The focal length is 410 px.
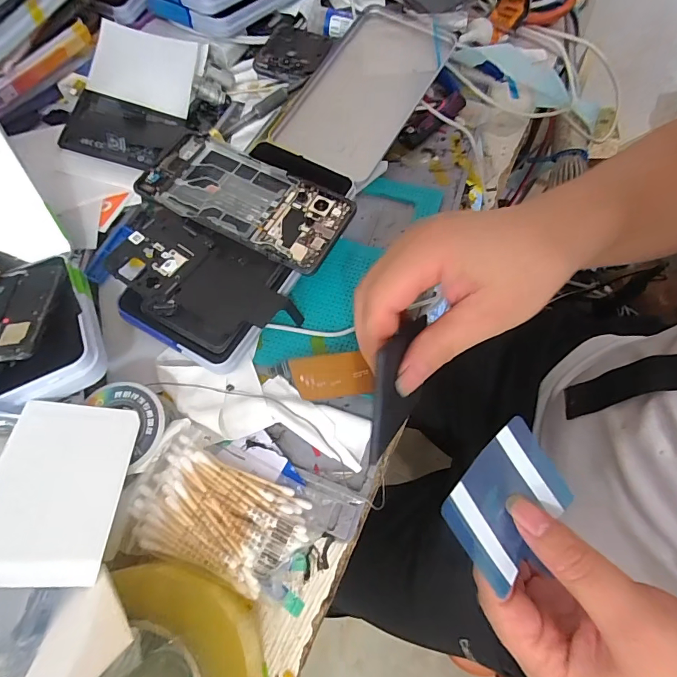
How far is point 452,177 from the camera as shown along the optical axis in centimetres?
37.3

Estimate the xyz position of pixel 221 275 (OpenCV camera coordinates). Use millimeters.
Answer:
(-85, -46, 296)

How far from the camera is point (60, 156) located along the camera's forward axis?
0.325 m

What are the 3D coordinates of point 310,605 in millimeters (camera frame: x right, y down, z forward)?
(-16, 155, 236)

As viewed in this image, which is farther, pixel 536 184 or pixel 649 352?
pixel 536 184

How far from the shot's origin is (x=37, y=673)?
0.164 metres

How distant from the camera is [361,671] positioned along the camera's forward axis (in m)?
0.845

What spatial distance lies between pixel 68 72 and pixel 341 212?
0.286m

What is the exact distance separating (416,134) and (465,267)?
9.39 inches

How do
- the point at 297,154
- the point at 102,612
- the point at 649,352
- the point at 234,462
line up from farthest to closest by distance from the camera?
the point at 649,352 > the point at 297,154 > the point at 234,462 > the point at 102,612

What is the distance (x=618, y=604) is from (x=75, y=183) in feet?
1.397

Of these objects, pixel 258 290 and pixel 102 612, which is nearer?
pixel 102 612

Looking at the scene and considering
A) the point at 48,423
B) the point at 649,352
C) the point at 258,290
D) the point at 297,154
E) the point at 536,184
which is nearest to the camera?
the point at 48,423

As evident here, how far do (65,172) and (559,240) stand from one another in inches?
14.00

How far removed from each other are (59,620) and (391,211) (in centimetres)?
33.7

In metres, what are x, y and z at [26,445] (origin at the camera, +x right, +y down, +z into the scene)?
(-0.159, 0.055, 0.208)

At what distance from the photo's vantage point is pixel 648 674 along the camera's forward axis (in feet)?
0.549

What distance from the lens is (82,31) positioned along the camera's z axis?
358 mm

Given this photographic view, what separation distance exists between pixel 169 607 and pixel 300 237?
0.769 feet

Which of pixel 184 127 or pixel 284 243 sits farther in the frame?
pixel 184 127

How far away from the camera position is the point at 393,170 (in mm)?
374

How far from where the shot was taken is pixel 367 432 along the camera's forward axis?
271mm

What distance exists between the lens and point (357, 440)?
0.269 metres
